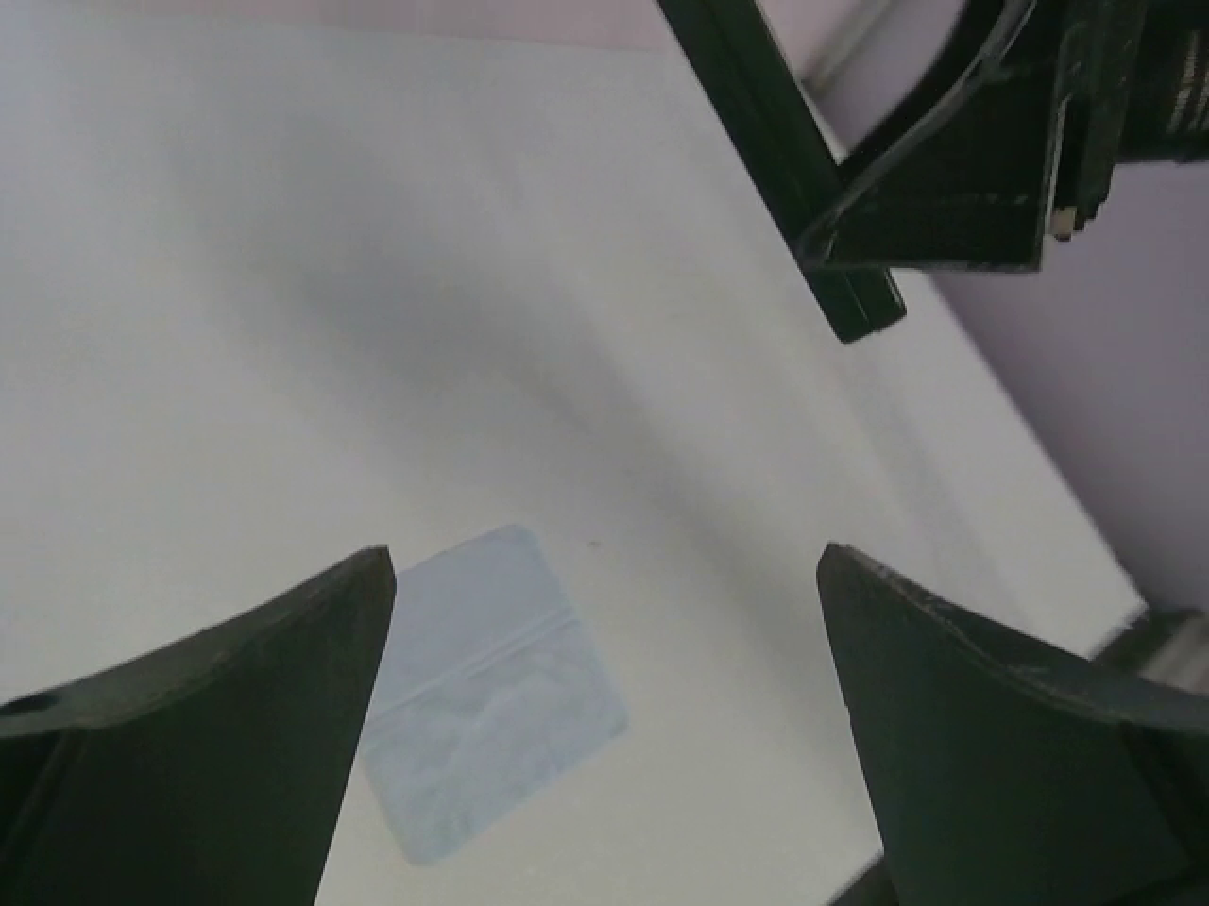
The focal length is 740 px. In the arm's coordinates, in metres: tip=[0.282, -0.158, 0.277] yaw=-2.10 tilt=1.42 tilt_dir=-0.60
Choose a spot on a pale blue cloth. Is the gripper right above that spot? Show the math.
Pale blue cloth: at (497, 697)
Where the gripper would land: (379, 741)
Error right in the picture ≈ 0.058 m
Error up in the picture ≈ 0.026 m
Picture right, in the arm's axes = (cos(yaw), sin(yaw)) = (cos(-2.10), sin(-2.10)) = (-0.505, -0.863)
Picture up, in the arm's axes = (-sin(yaw), cos(yaw)) = (0.863, -0.505)
Move = error right · picture right + error up · picture up = 0.058 · (-0.505, -0.863) + 0.026 · (0.863, -0.505) = (-0.007, -0.063) m
Target = tip + move = (0.282, -0.158) + (-0.007, -0.063) = (0.275, -0.221) m
Length of the move = √((-0.007)² + (-0.063)²) = 0.063 m
Lined up (within 0.02 m)? 0.063 ≥ 0.02, so no
